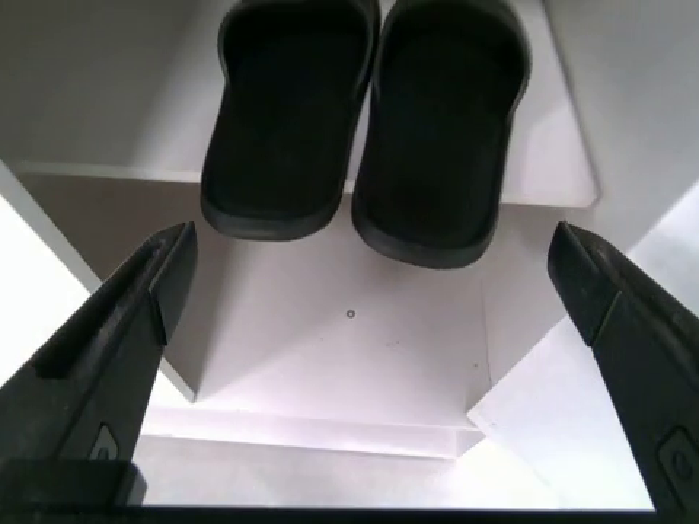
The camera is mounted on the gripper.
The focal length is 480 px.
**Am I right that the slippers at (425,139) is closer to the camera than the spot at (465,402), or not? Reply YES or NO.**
YES.

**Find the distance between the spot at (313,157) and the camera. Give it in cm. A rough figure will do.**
Around 25 centimeters.

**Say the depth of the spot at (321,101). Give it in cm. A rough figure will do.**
Around 26 centimeters.

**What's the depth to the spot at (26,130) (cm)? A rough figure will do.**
Around 26 centimeters.

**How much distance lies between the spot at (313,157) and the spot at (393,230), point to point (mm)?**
Around 59 millimeters.

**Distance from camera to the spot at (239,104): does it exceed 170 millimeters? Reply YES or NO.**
YES.

